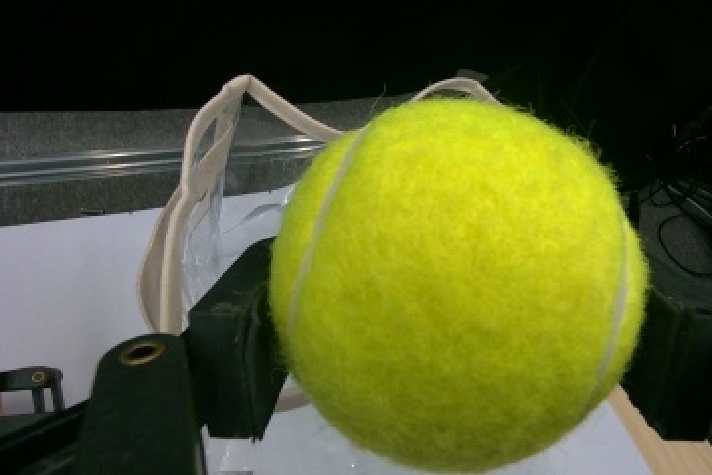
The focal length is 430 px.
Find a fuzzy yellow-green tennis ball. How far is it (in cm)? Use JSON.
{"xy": [459, 270], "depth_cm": 5.8}
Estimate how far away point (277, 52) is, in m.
1.118
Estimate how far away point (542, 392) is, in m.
0.061
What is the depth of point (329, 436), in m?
0.327
